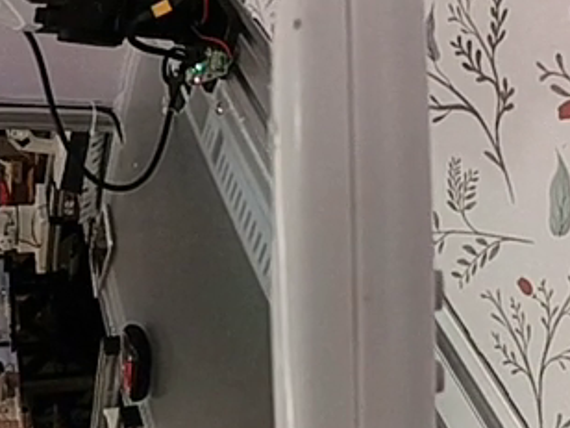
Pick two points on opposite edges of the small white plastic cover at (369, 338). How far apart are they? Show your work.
Actual size ~ 1.5 cm
Edge pixels: (274, 338), (432, 338)
Apparent size = 432 - 274 = 158 px
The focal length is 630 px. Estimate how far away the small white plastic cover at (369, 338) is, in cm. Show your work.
Distance = focal length * actual size / apparent size = 630 * 1.5 / 158 = 6.0 cm
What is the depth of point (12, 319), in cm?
342.9
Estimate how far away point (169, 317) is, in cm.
61.1
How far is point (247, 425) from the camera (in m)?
0.464
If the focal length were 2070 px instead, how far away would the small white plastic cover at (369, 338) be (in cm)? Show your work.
Distance = focal length * actual size / apparent size = 2070 * 1.5 / 158 = 19.7 cm
